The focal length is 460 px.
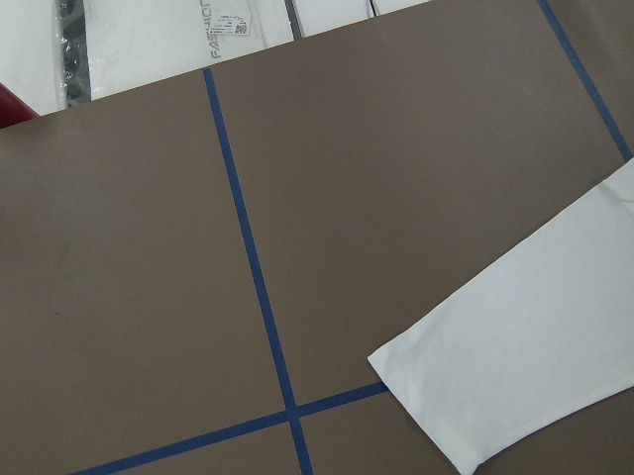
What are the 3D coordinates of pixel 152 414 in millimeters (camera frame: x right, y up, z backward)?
(-158, -166, -440)

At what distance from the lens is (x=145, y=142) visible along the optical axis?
0.525m

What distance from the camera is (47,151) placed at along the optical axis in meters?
0.532

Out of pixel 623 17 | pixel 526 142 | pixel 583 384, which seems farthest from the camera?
pixel 623 17

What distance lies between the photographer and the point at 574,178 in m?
0.474

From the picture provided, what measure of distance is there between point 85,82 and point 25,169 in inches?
8.06

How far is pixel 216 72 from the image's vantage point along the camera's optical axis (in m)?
0.546

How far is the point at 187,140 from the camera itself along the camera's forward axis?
1.714 ft

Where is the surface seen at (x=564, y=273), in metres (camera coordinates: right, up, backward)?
(0.240, -0.032, -0.447)

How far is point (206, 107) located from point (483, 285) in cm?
36.2

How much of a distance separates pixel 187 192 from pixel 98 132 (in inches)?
5.42

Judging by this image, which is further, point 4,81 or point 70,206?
point 4,81

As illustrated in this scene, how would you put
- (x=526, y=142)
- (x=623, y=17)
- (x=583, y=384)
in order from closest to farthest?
(x=583, y=384) → (x=526, y=142) → (x=623, y=17)

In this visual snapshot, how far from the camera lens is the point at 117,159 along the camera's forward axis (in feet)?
1.712

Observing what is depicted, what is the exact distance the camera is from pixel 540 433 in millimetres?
409

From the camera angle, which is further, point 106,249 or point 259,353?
point 106,249

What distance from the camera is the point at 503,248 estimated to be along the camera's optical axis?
459 millimetres

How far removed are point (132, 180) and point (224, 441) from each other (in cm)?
29.3

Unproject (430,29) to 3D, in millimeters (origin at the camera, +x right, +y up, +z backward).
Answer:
(132, 248, -540)

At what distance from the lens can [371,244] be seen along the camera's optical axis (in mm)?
470

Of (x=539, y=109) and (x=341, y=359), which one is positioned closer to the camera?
(x=341, y=359)

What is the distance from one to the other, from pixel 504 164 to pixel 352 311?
223 mm

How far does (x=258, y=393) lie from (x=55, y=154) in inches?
14.10
